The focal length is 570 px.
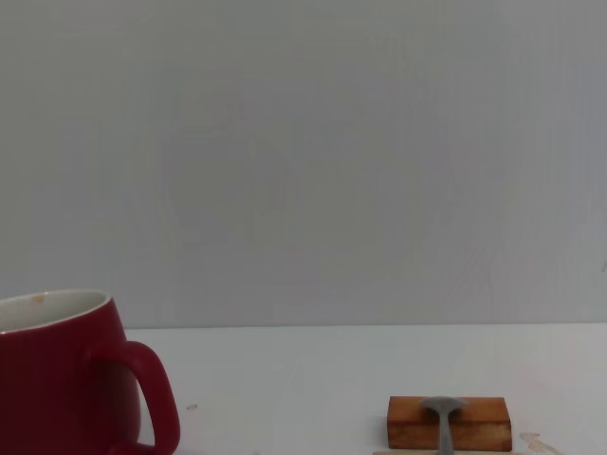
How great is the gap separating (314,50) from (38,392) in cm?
31.0

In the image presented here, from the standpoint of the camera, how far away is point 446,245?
18.83 inches

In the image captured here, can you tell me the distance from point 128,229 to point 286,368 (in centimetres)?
19.1

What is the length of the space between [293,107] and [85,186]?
195mm

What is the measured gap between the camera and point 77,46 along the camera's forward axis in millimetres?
468

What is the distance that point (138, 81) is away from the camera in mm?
471

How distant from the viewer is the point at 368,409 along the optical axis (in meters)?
0.37

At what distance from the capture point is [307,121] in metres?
0.46

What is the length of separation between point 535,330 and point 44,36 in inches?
18.32

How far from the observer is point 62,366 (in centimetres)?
26.1

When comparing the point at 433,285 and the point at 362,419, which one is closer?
the point at 362,419

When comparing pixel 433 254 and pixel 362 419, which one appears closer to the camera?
pixel 362 419

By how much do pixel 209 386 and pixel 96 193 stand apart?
202mm

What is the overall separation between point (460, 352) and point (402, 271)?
82 millimetres

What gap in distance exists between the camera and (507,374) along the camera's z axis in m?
0.41

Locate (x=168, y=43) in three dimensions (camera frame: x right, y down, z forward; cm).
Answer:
(-11.3, -14.8, 46.0)

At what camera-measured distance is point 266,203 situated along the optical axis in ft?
1.60

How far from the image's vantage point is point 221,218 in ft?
1.63

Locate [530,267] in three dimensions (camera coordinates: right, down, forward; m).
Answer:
(0.181, 0.032, 0.474)

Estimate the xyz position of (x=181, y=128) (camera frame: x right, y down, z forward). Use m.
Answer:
(-0.107, -0.084, 0.478)
